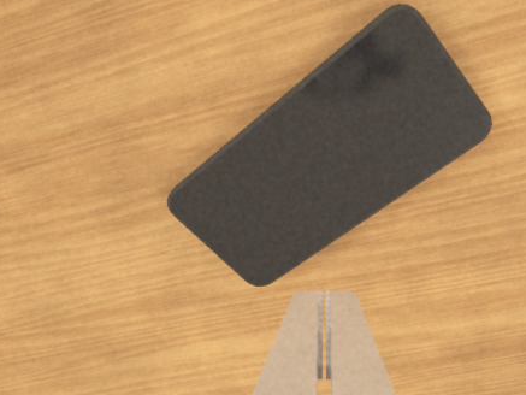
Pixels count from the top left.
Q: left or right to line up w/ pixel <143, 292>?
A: left
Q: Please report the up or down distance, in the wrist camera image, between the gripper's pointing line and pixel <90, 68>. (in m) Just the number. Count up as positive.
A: +0.034
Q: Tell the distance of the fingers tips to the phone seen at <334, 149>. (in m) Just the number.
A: 0.103
